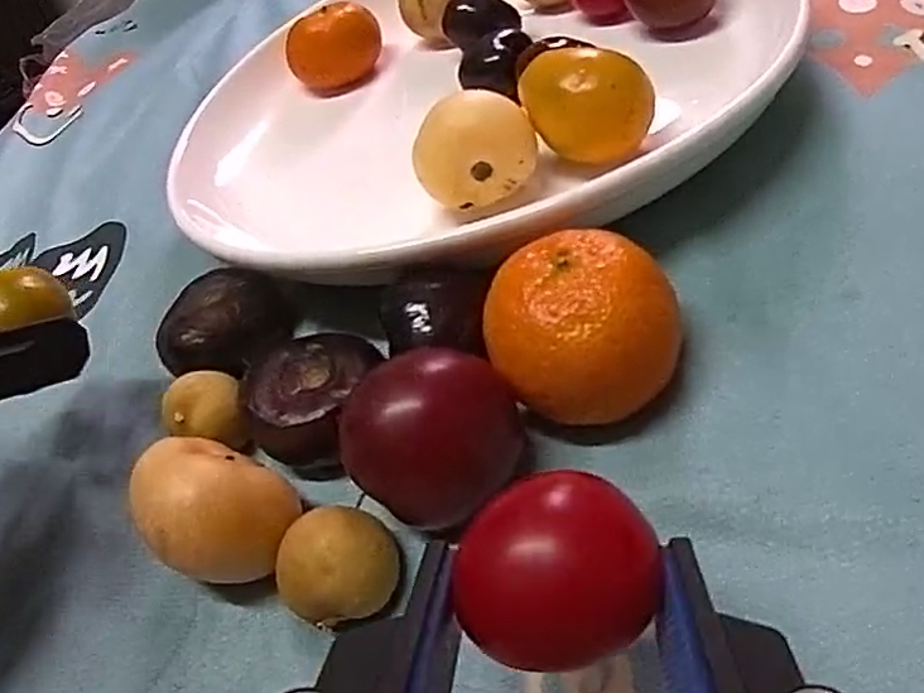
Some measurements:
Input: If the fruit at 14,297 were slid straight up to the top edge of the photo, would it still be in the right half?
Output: no
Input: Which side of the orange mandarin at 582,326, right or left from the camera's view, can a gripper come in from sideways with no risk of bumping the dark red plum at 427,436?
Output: right
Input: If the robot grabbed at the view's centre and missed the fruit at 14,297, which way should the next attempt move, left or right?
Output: left
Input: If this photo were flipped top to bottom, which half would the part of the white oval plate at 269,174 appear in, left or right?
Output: left
